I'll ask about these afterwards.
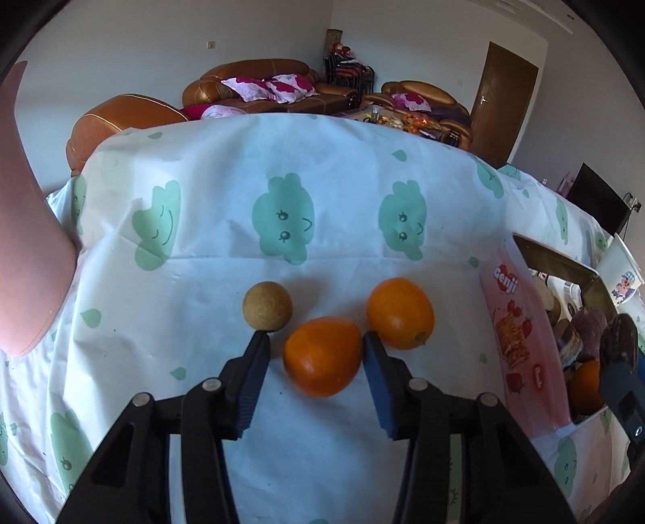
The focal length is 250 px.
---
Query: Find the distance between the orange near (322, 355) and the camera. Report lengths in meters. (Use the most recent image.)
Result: 0.094 m.
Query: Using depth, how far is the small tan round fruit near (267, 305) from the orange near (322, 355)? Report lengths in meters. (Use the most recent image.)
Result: 0.037 m.
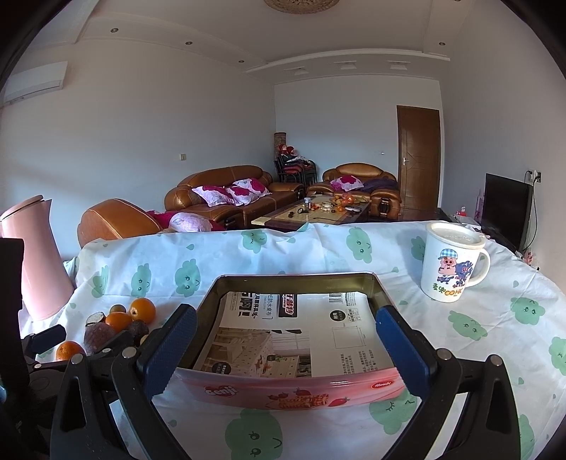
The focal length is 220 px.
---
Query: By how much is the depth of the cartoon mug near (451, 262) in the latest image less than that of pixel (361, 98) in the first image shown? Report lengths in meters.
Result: 2.685 m.
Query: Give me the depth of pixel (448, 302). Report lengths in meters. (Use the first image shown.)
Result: 0.154 m.
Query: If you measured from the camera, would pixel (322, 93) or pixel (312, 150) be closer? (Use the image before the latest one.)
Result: Pixel (312, 150).
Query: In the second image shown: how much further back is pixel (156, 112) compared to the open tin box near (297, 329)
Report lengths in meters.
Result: 1.748 m.
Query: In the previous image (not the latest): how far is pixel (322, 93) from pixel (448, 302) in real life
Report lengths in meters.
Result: 3.223 m.
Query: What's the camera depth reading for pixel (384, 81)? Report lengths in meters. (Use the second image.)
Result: 3.092 m.
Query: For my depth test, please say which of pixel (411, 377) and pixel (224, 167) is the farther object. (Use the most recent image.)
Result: Pixel (224, 167).
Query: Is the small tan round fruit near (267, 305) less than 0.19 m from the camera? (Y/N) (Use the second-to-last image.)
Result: Y.
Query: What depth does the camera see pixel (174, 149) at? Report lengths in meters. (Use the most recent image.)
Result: 2.395 m.
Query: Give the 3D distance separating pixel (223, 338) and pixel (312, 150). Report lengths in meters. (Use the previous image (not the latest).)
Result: 0.148 m.
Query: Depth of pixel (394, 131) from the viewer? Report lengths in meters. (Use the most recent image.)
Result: 3.437 m.
